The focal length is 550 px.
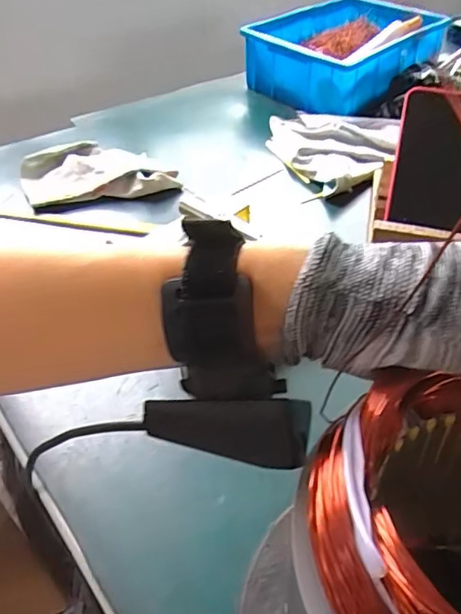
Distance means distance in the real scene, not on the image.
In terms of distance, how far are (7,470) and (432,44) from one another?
88.6 cm

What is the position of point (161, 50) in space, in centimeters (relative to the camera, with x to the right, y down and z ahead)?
(-15.6, -58.6, 128.1)

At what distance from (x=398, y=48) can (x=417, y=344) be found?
30.08 inches

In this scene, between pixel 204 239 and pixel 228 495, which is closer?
pixel 204 239

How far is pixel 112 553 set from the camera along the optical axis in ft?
1.109

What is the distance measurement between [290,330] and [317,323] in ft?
0.034

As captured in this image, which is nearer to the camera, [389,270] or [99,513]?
[389,270]

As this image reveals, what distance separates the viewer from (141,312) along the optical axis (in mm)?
219

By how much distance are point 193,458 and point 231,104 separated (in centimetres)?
62.4

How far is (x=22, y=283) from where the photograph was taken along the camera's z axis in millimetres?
226

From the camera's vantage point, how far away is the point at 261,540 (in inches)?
12.78

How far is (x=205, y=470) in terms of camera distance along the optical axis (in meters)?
0.371

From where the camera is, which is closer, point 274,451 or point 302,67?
point 274,451

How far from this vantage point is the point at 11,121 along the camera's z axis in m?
1.219

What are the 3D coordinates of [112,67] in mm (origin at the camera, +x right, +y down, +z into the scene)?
(-274, -557, 1307)

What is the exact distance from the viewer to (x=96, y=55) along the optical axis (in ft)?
4.216

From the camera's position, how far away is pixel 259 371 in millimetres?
226

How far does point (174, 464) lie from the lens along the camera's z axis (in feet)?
1.243

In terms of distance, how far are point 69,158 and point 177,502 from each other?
17.34 inches

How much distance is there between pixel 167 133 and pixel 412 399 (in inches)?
25.79

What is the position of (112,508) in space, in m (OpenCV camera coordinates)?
(-0.078, 0.134, 0.360)

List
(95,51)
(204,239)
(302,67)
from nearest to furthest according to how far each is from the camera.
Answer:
(204,239)
(302,67)
(95,51)

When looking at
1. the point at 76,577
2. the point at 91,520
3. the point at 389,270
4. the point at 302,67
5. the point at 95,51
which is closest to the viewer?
the point at 389,270
